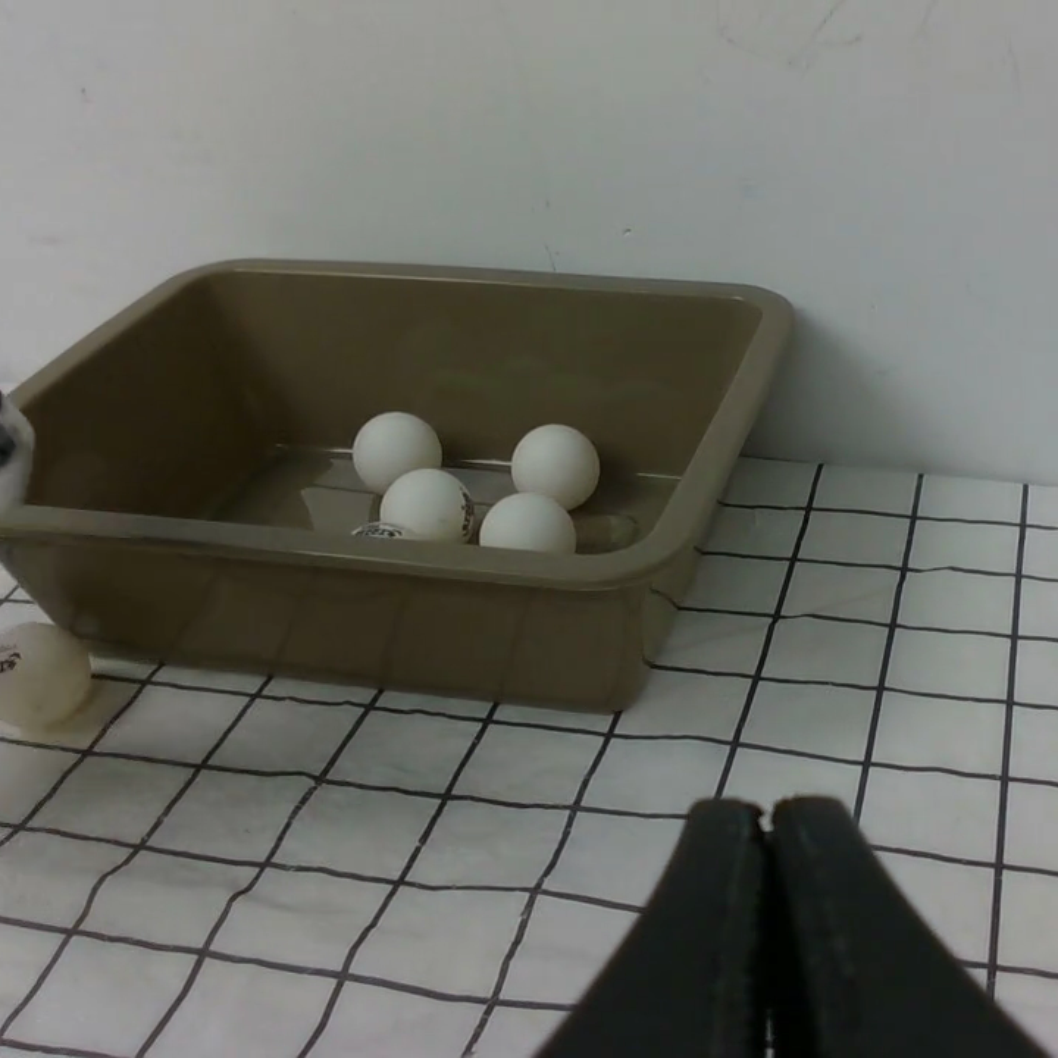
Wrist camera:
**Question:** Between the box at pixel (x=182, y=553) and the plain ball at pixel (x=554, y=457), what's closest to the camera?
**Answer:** box

